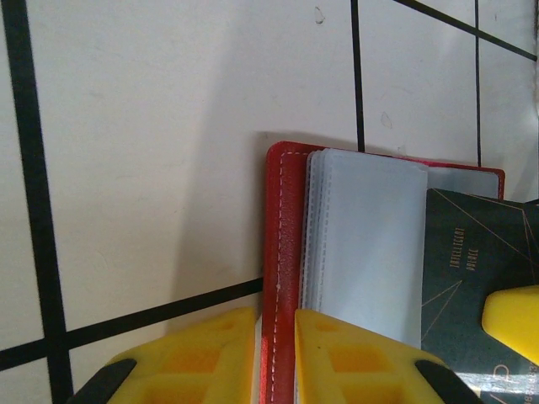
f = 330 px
Relative to the jaws, the side-to-side position of the red card holder seen at (287, 156) is 0.4 cm to the right.
The end-effector-frame vertical offset from the gripper line to the red card holder seen at (287, 156) comes out to 4.3 cm up.
The gripper's remaining advance to be level with the red card holder seen at (287, 156) is 2.0 cm.
